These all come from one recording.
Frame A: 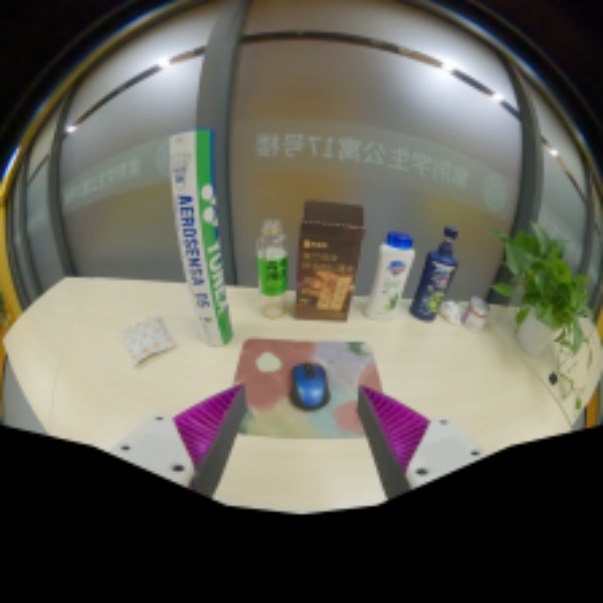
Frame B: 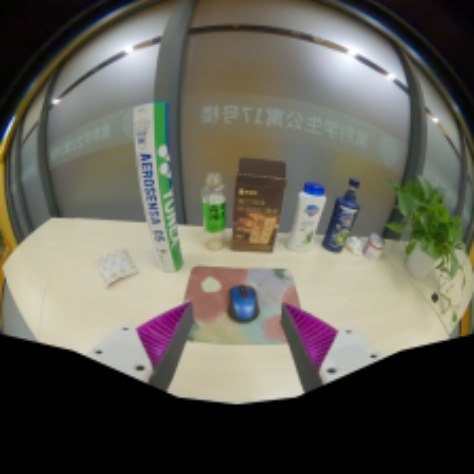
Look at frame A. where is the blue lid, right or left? Right
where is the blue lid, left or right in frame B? Right
